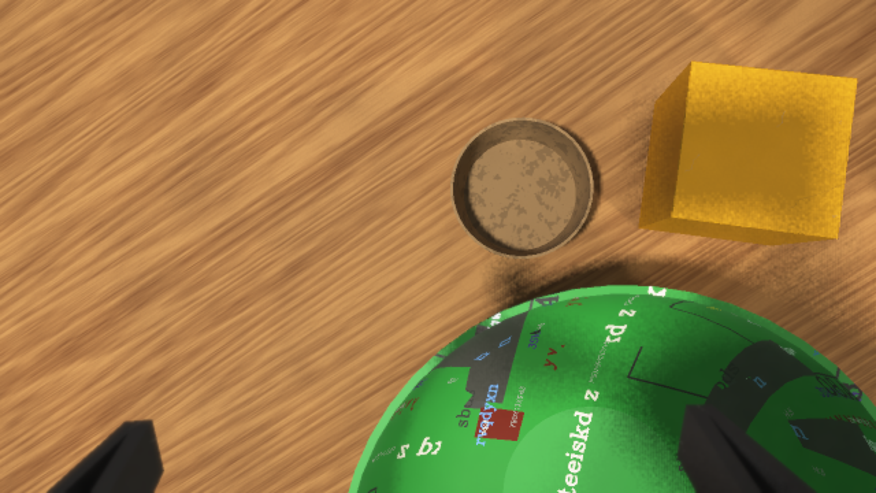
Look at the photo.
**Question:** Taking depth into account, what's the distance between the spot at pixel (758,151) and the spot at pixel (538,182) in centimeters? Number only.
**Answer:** 9

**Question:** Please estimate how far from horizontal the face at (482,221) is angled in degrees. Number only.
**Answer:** 1

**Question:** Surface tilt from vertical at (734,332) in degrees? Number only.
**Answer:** 15

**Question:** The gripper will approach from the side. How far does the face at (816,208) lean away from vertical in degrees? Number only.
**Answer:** 90

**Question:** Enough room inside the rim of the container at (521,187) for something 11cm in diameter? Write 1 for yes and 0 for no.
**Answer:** 0

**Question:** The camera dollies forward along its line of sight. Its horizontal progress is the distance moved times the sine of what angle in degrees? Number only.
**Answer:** 6

